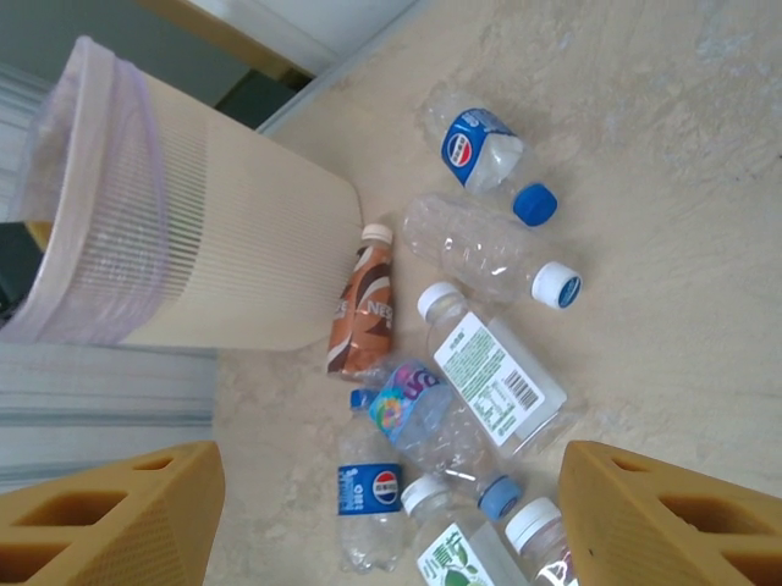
[request] Panning which way, left or right, would be a mistake if you want the cap at x=557, y=283 centred in the shot?
[reply] Left
[request] From the wrist camera's view, if the gripper slides right, is it moving toward or away from the cap at x=557, y=283?
[reply] Toward
[request] To get farther from the white barcode label at x=486, y=377, which way should the gripper slide sideways in the camera's view, right or left?
[reply] Left
[request] Working up from the photo's lower edge, would the white barcode label at x=486, y=377 be met later than the cap at x=557, y=283?
[reply] No
[request] Suppose the picture is rotated 180 degrees. Which side of the gripper would the white barcode label at x=486, y=377 then be on, left or right?
[reply] Left
